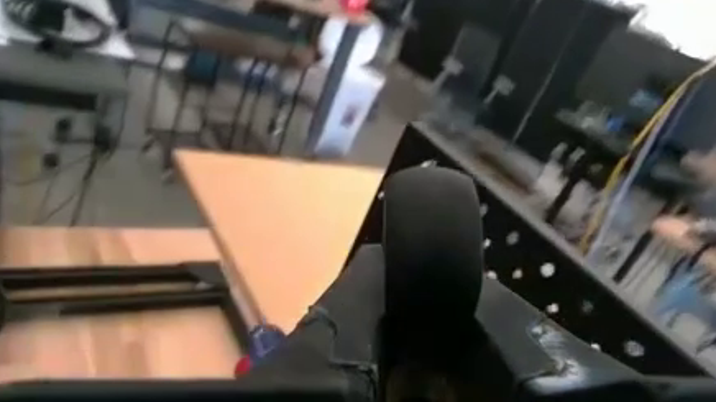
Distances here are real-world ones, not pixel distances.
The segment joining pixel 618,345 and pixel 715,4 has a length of 419.1 centimetres.
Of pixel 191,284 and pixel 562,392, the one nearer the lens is pixel 562,392.
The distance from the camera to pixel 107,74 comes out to 89.7 centimetres.
